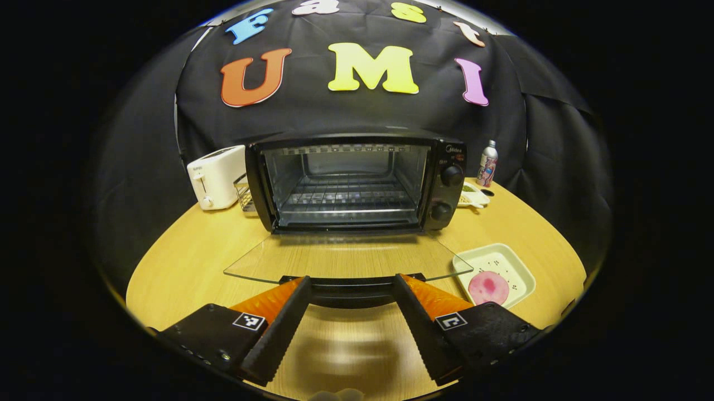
Can you tell how far the spot at (387, 112) is from the camera?
Answer:
51.6 cm
I want to know how far the spot at (440, 180) is from the spot at (365, 336).
Answer:
24.9 cm
Estimate, in the real 3D scene, the distance from the spot at (305, 273) to the spot at (214, 177).
Answer:
32.7 cm
Distance of the spot at (488, 263) from the lens?
Answer:
21.9 cm
Give me the depth of the spot at (440, 180).
Answer:
23.3 cm
Can you see whether the spot at (305, 273) or the spot at (404, 237) is farther from the camera?
Answer:
The spot at (404, 237)
